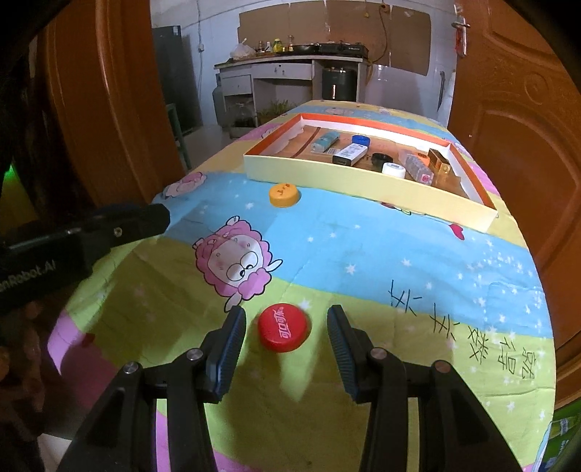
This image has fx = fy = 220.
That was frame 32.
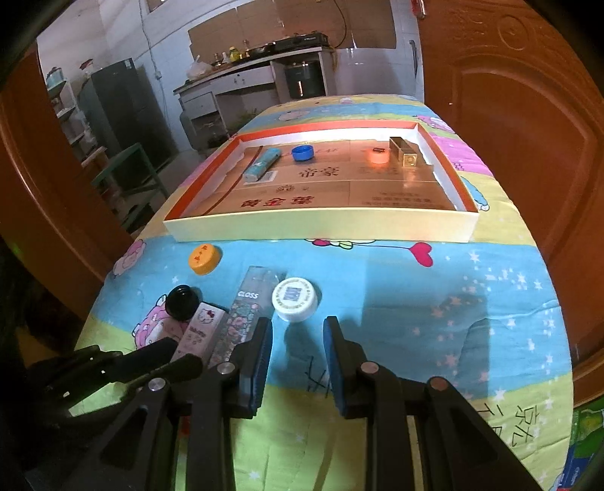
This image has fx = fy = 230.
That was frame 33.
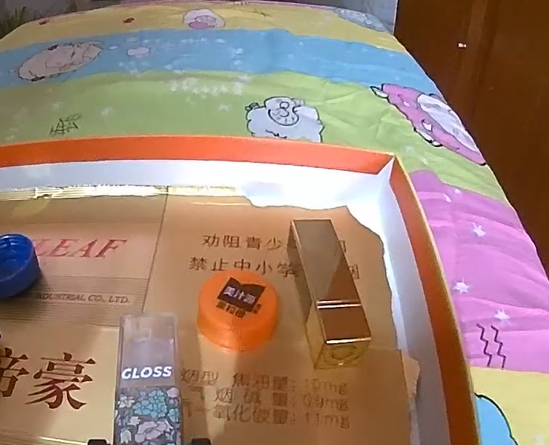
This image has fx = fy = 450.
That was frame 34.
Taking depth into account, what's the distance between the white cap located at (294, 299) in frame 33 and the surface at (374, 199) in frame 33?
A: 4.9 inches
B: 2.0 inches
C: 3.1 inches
A
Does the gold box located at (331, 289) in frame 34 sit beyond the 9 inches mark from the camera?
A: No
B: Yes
A
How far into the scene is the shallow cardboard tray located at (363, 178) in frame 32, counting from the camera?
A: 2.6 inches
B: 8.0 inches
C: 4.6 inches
B
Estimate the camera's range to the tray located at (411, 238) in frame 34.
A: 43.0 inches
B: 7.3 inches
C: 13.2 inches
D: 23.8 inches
B
